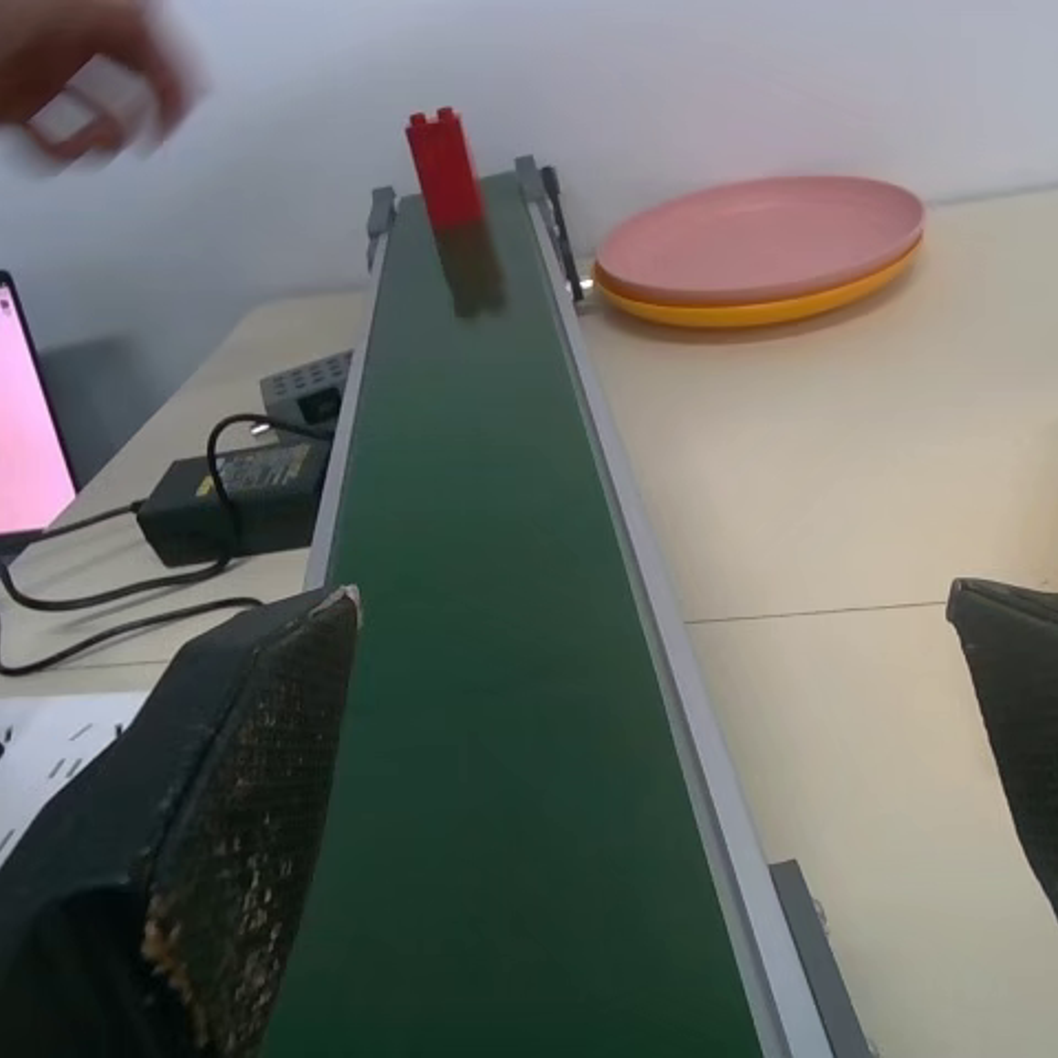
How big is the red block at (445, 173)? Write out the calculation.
Real size ≈ 6.1 cm
Endpoints: (431, 119), (460, 224)
Size in pixels = √((460 - 431)² + (224 - 119)²) = 109 px
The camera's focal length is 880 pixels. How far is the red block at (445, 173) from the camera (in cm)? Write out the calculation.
Depth = focal length × real size / size in pixels = 880 × 6.1 / 109 = 49.2 cm
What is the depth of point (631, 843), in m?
0.162
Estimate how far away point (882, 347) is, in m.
0.451
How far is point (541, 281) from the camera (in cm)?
42.7
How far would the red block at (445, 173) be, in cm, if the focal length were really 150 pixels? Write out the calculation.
Depth = focal length × real size / size in pixels = 150 × 6.1 / 109 = 8.4 cm
